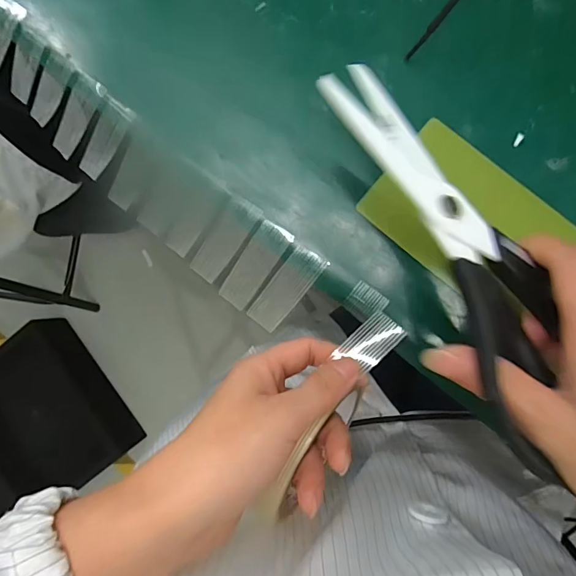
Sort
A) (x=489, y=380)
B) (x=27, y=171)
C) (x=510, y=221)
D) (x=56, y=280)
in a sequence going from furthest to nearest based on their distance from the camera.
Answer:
(x=56, y=280) → (x=27, y=171) → (x=510, y=221) → (x=489, y=380)

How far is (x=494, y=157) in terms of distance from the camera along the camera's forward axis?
0.224 metres

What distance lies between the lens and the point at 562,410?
0.495 feet

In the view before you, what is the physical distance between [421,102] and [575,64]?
82 mm

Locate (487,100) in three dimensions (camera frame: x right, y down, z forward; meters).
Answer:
(0.108, -0.101, 0.226)

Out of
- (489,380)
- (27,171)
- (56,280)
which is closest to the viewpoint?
(489,380)

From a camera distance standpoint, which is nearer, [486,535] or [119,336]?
[486,535]

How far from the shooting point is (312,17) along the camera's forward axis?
0.240 m

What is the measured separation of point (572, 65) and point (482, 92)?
4.8cm

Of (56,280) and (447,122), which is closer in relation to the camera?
(447,122)

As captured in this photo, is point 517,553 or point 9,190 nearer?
point 517,553

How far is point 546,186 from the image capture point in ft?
0.726

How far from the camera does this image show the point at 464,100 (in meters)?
0.227

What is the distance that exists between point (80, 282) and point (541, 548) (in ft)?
3.303

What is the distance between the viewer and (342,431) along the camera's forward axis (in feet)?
0.685

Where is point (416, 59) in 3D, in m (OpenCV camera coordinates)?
(0.071, -0.127, 0.232)

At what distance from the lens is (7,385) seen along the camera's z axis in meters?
0.959

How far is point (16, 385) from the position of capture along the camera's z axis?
3.147 feet

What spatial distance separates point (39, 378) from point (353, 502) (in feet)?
3.147

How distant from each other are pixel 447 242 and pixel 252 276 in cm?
11.5

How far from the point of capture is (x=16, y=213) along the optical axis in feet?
1.933

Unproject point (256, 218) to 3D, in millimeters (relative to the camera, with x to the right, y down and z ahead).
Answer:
(-18, -40, 240)

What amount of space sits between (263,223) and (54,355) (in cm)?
90.0
